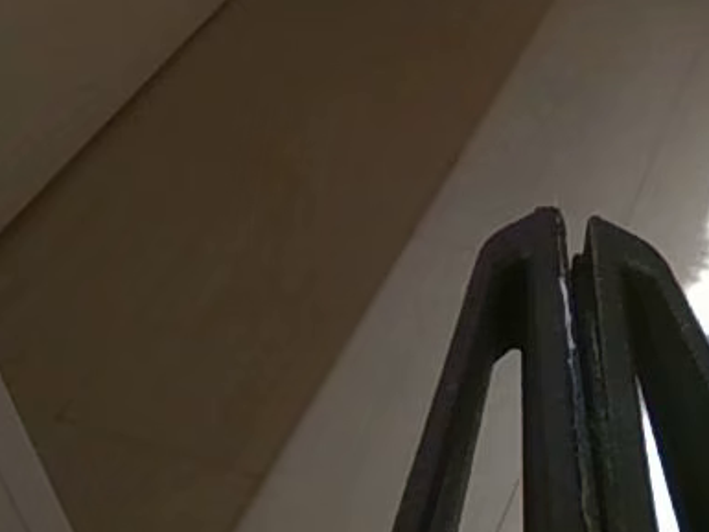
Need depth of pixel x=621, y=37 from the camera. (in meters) I'd estimate 1.40 m.
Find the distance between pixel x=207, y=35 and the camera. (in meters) Close to 1.47 m.
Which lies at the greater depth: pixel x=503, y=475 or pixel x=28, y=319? It would be pixel x=28, y=319.
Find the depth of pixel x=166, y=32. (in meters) Estimated at 1.42 m.
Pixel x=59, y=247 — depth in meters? It's about 1.21 m away.
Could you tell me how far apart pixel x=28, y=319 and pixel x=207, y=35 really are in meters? ~0.48 m
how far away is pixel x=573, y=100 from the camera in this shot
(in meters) 1.32 m from the camera.
